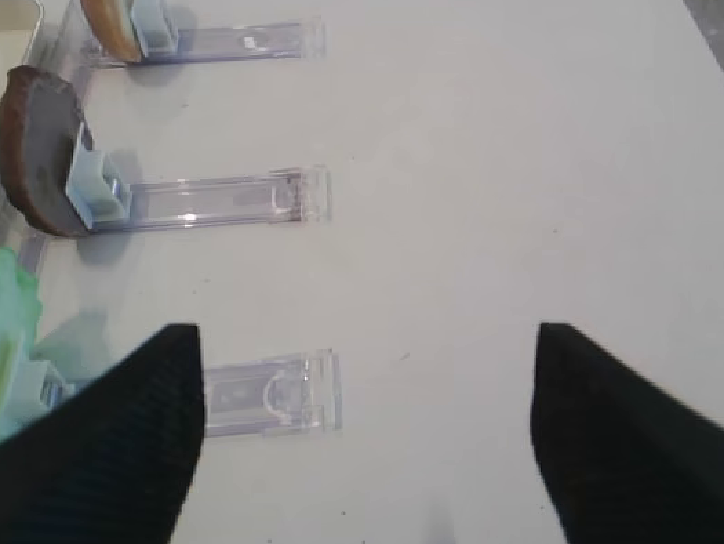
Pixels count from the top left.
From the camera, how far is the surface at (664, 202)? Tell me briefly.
Around 39.2 cm.
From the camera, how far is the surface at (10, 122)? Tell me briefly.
Around 32.0 cm.
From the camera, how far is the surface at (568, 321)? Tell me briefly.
Around 35.4 cm.
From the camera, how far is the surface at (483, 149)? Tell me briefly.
Around 42.1 cm.
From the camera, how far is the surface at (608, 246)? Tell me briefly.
Around 37.7 cm.
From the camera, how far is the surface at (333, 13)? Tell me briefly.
Around 50.3 cm.
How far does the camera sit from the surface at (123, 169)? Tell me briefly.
The depth is 42.5 cm.
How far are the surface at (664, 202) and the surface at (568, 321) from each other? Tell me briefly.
Estimated: 10.3 cm.
